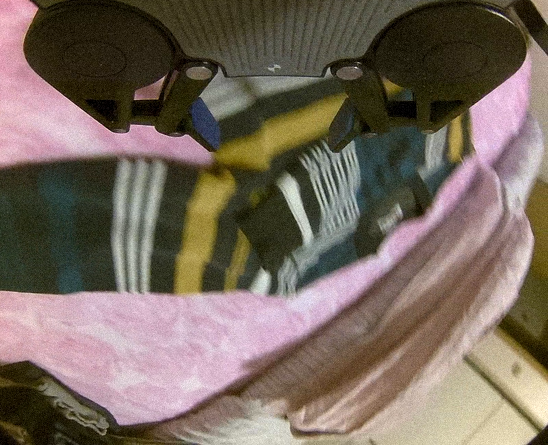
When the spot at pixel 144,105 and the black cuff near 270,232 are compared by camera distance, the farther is the black cuff near 270,232.
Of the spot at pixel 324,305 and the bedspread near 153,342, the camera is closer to the bedspread near 153,342.
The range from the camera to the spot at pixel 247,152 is 0.22 metres.
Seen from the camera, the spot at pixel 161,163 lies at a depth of 0.20 metres.
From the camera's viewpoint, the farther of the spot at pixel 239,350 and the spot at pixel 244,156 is the spot at pixel 239,350.
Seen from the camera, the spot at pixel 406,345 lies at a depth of 0.37 metres.
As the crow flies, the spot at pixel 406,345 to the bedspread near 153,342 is 0.42 metres.
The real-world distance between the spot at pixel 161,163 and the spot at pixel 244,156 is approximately 0.07 metres.
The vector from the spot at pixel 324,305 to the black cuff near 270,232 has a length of 0.24 metres.
